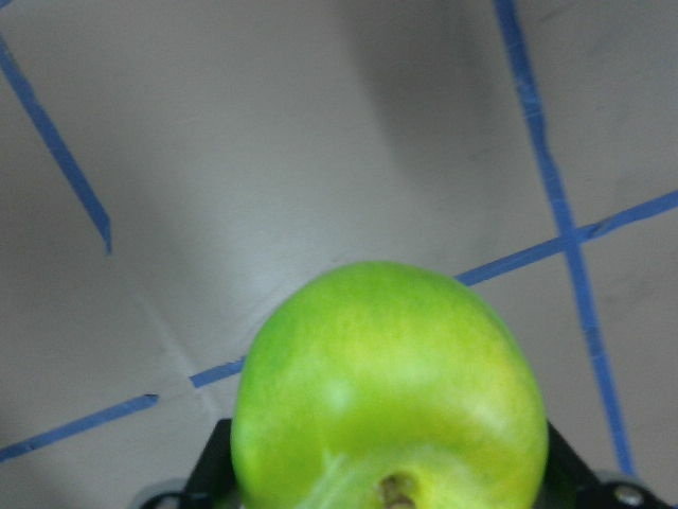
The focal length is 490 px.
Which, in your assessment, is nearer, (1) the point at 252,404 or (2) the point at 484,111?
(1) the point at 252,404

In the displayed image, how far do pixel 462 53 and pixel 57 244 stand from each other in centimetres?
24.9

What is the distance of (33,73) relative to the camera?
0.829 ft

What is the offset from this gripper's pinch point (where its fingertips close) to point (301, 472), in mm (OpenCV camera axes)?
(-21, -7, -45)

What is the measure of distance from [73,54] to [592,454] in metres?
0.405

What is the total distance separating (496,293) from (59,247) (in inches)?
10.24

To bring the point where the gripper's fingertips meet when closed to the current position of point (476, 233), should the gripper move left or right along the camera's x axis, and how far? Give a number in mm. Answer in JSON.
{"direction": "right", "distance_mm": 66}

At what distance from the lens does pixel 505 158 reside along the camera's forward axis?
268 millimetres

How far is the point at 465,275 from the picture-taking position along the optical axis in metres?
0.293

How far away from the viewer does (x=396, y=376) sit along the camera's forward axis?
0.375 feet

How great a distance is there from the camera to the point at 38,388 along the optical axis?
0.322 metres

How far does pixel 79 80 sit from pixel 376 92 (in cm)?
15.4

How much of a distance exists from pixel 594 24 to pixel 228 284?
9.47 inches

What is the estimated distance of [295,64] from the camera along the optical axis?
251mm

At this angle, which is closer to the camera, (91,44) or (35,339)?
(91,44)

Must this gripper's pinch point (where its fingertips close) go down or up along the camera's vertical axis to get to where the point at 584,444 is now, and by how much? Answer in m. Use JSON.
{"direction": "down", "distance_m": 0.073}

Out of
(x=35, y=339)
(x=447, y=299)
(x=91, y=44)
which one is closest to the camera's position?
(x=447, y=299)

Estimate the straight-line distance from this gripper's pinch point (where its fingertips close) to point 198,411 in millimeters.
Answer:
205

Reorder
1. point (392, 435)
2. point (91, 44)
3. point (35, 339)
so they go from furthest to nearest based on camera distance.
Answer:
point (35, 339), point (91, 44), point (392, 435)

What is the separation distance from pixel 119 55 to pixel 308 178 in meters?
0.114

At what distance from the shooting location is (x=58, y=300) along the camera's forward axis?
300 mm

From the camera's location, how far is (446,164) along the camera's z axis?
270mm

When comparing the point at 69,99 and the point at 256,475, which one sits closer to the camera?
the point at 256,475

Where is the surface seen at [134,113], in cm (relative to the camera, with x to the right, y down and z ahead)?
(-10.9, -7.5, 26.0)

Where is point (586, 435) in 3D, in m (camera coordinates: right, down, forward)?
(0.169, 0.123, 0.337)

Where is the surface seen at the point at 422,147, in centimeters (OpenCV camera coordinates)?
(4.4, -5.9, 26.6)

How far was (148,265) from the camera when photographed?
291mm
